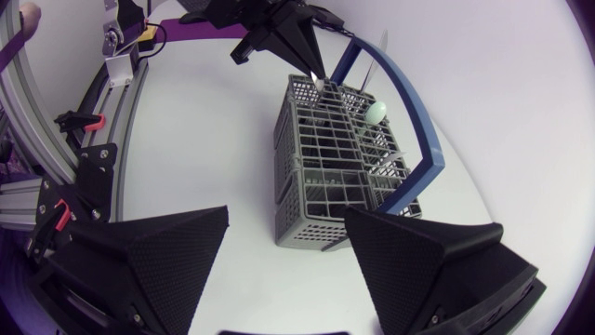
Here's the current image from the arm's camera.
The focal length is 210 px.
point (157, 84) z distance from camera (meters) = 0.382
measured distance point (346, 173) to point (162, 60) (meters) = 0.525
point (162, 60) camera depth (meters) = 0.438
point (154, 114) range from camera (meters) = 0.333
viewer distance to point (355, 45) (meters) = 0.244
